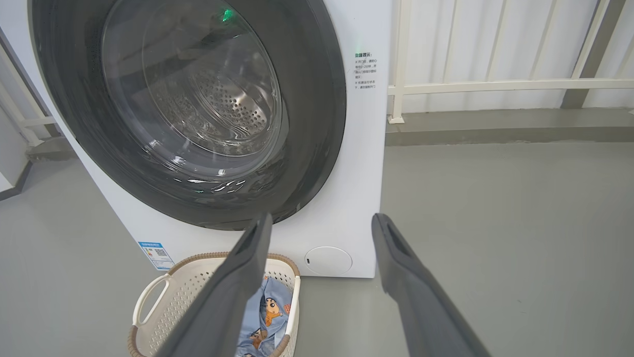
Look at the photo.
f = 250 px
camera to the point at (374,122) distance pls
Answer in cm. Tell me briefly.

I'd estimate 37.8 cm.

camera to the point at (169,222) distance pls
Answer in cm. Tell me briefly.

I'd estimate 54.5 cm.

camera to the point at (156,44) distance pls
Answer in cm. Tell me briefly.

I'd estimate 38.0 cm.

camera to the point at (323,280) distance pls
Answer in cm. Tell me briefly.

I'd estimate 61.1 cm.

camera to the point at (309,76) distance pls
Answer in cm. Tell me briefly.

I'd estimate 31.6 cm.

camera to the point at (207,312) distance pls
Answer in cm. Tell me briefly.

I'd estimate 6.5 cm.

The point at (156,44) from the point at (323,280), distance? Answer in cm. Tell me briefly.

My estimate is 56.9 cm.

